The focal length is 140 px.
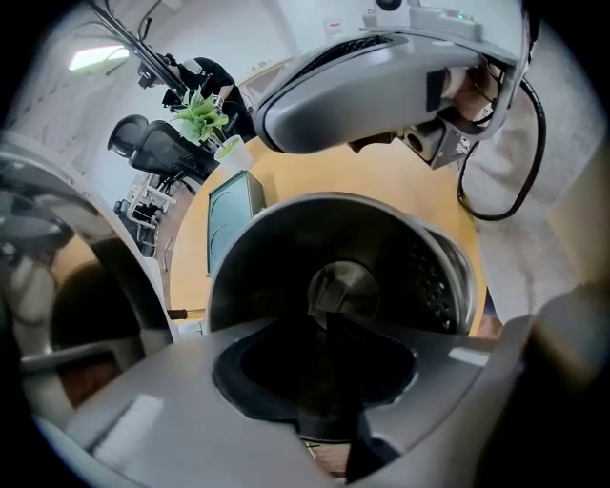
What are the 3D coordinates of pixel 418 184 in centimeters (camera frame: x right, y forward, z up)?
(26.4, 27.8, 13.9)

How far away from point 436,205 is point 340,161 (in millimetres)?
263

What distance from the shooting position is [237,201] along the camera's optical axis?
1.061 ft

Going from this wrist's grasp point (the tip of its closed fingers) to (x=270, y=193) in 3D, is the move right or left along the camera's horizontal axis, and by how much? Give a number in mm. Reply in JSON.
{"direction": "left", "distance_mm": 117}

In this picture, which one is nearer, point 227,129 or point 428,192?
point 428,192

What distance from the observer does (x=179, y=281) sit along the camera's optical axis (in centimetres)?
43.9

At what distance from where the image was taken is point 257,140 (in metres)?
0.524

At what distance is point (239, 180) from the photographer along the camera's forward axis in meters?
0.344

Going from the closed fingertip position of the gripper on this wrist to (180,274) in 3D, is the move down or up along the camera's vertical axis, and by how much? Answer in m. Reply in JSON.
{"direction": "down", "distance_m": 0.069}

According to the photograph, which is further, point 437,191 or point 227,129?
point 227,129

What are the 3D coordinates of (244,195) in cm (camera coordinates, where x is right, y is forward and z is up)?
(-15.2, 32.1, 11.3)

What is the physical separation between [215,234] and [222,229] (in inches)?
0.95

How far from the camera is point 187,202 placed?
214.9 cm

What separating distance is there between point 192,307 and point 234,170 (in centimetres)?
49.5

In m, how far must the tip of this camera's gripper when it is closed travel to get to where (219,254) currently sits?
0.279

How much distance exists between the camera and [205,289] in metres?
0.383

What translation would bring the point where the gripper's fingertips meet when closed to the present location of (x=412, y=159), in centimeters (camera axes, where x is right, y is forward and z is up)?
(26.8, 18.9, 27.3)

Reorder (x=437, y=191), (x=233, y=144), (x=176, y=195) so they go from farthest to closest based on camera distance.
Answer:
(x=176, y=195) > (x=233, y=144) > (x=437, y=191)

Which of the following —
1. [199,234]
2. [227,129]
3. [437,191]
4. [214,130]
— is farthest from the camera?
[227,129]

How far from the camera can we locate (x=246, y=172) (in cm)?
33.9

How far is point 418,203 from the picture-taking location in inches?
10.51

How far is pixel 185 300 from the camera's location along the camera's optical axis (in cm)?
40.5

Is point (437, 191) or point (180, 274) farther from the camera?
point (180, 274)

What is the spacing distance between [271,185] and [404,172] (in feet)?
1.200

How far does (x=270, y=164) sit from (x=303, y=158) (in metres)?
0.119

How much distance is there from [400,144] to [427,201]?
0.651 ft

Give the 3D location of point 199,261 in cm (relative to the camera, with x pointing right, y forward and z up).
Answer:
(-37.1, 42.4, -6.5)
